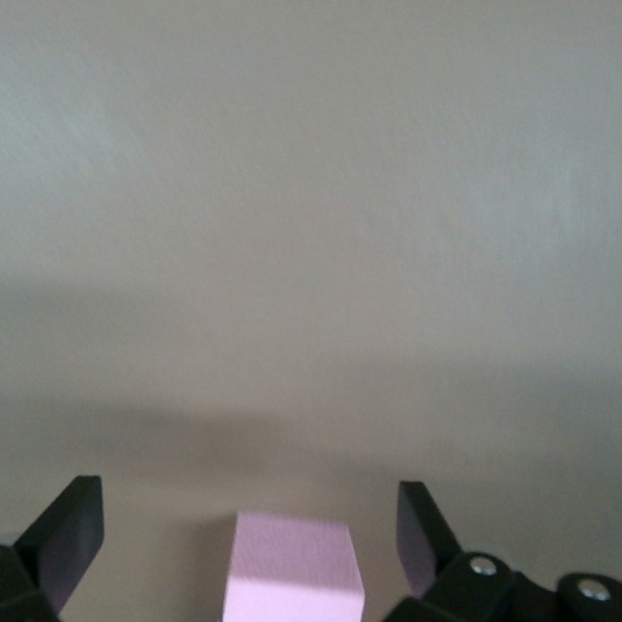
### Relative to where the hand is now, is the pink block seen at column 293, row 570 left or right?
Right, I think.

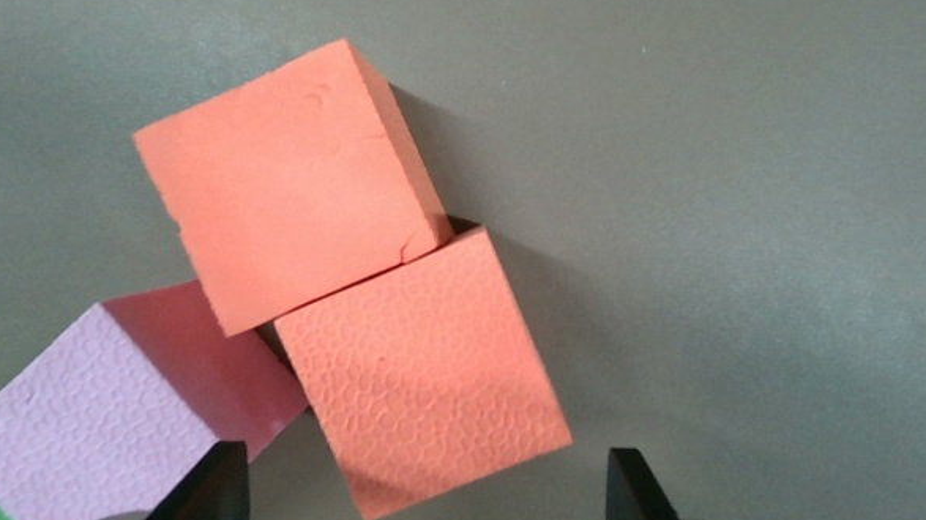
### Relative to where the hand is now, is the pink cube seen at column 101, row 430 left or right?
Left, I think.

